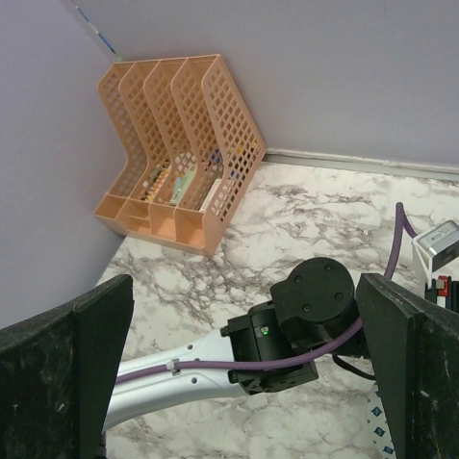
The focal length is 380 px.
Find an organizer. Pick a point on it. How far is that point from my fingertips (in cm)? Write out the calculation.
Where the fingertips would meet: pixel (245, 279), depth ≈ 14.9 cm
Organizer: pixel (195, 148), depth ≈ 84.1 cm
Forward = object depth - fingertip depth = 84.1 - 14.9 = 69.2 cm
Right of the fingertips ≈ -14.1 cm
Down from the fingertips ≈ -20.5 cm
Distance = √(forward² + right² + down²) = √(69.2² + (-14.1)² + (-20.5)²) = 73.5 cm
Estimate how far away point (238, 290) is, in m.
0.77
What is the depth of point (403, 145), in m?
0.75
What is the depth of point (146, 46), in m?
0.83
